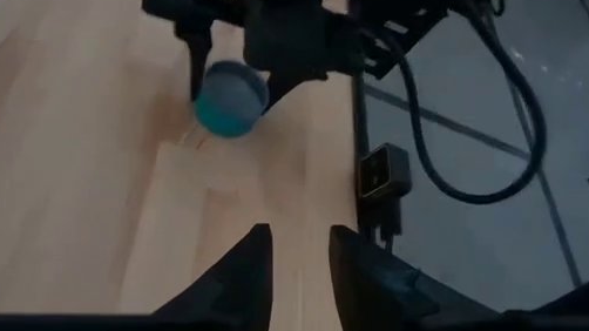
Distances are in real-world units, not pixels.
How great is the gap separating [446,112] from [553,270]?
93.0cm

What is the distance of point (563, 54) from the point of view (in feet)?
10.834

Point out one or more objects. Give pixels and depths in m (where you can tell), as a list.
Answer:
- teal can [231, 96]: 0.340 m
- cable [482, 198]

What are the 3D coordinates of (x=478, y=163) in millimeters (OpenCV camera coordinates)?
(941, -7, 2009)

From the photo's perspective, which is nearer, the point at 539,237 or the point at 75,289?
the point at 75,289

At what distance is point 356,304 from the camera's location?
82 mm

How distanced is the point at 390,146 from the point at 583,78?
3.716 metres

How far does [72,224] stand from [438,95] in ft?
7.045

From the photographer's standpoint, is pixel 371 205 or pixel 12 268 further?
pixel 371 205

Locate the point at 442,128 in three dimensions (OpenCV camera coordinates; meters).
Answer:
(0.760, -0.189, 2.007)

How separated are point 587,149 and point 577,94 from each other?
0.604m

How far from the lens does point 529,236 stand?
6.296 feet

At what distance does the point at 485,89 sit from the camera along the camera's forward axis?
2.416m

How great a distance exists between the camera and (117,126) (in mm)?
308

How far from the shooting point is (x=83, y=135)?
11.44 inches

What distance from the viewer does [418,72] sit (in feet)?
7.072

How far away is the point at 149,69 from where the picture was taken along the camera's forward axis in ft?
1.147

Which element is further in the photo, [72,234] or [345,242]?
[72,234]
